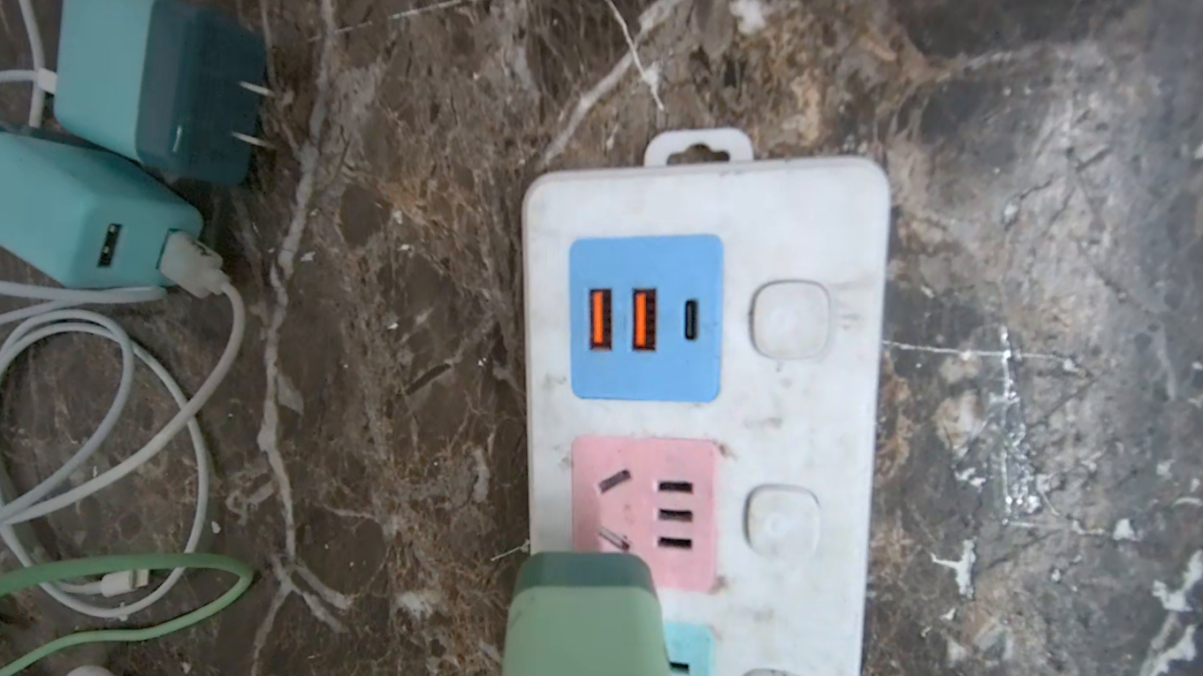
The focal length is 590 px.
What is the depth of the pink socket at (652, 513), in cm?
13.7
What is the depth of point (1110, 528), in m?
0.145
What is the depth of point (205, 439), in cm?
20.0
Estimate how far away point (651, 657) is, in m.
0.089
